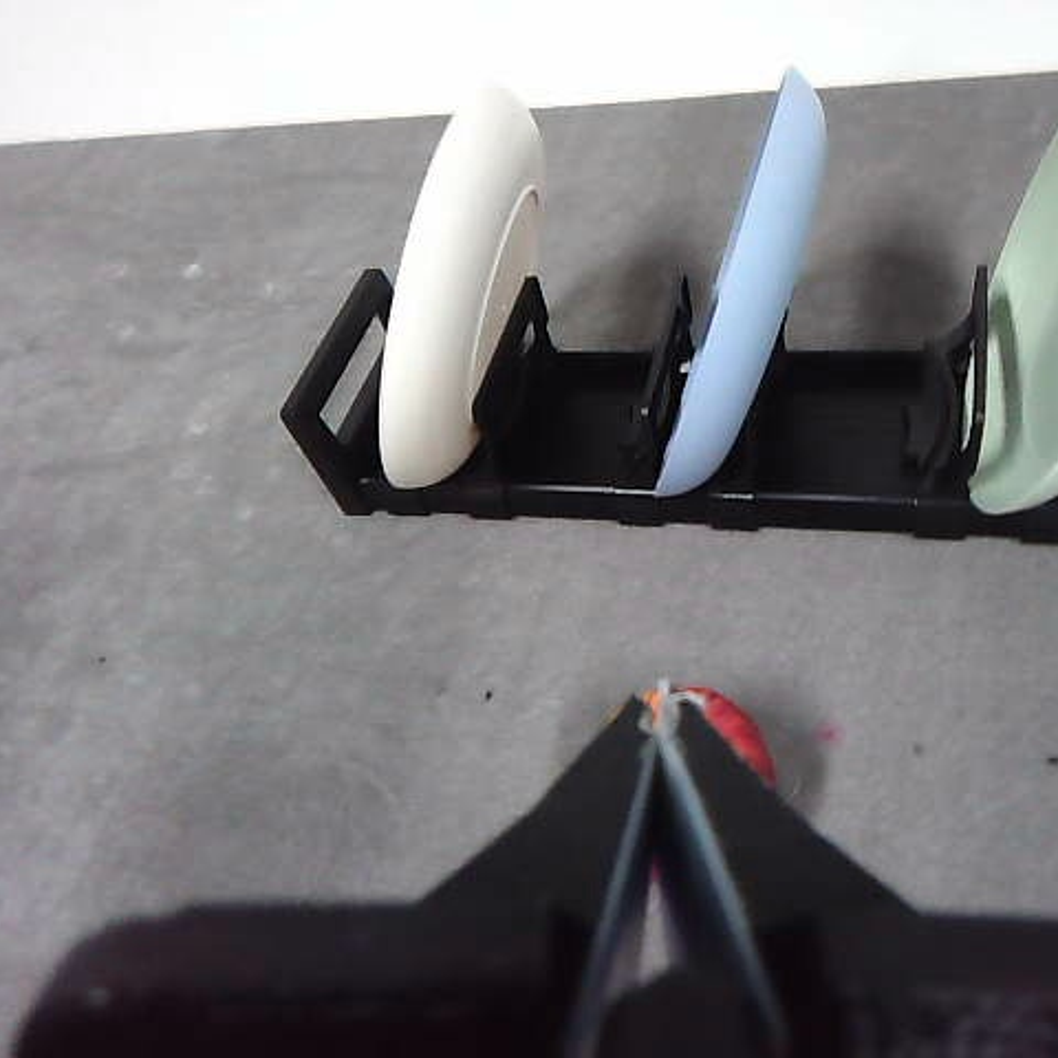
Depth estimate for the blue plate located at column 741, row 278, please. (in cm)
37.1 centimetres
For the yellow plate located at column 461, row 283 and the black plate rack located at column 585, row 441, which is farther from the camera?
the black plate rack
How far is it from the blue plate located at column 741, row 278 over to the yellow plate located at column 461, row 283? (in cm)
12.0 centimetres
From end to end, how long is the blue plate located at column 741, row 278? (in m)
0.170 metres
